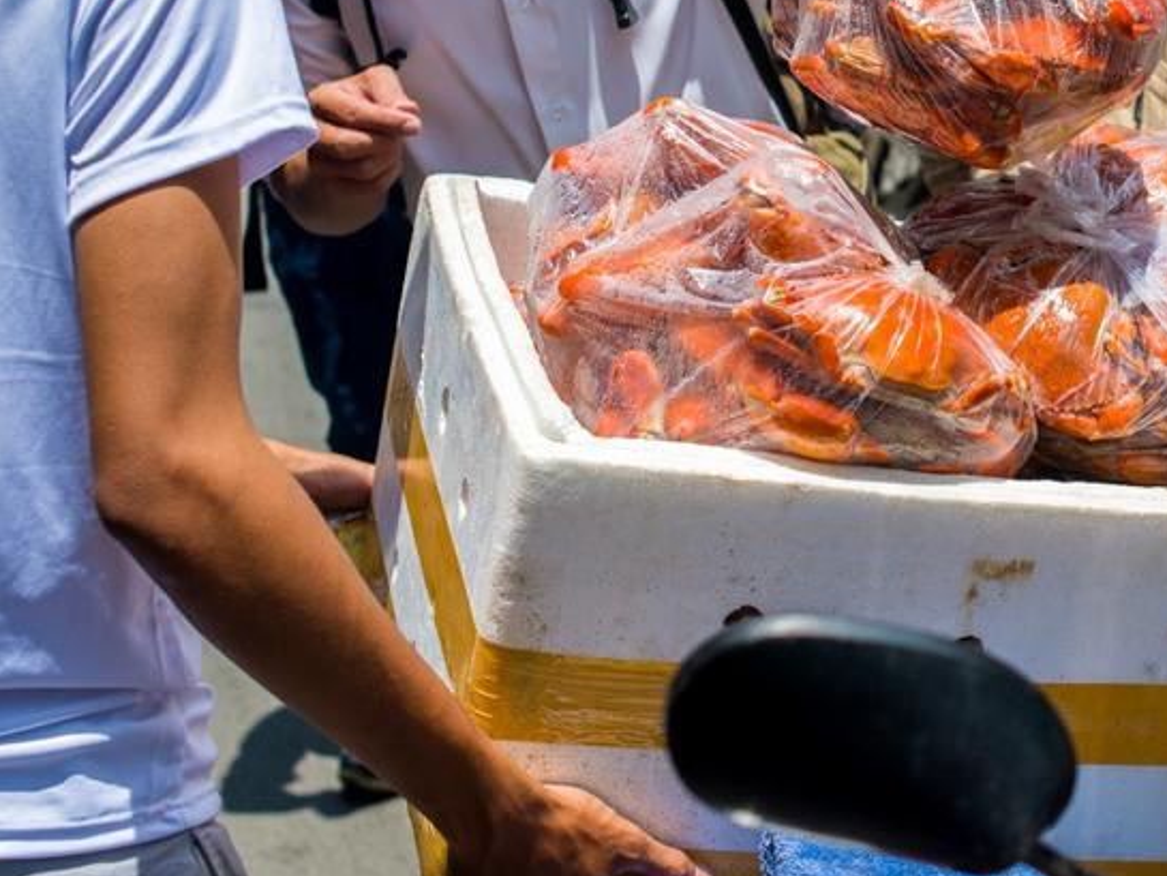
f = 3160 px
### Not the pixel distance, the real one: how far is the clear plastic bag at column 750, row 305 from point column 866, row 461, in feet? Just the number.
0.4

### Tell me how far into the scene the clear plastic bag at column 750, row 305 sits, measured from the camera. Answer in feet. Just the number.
5.9

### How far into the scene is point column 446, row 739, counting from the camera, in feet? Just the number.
5.6

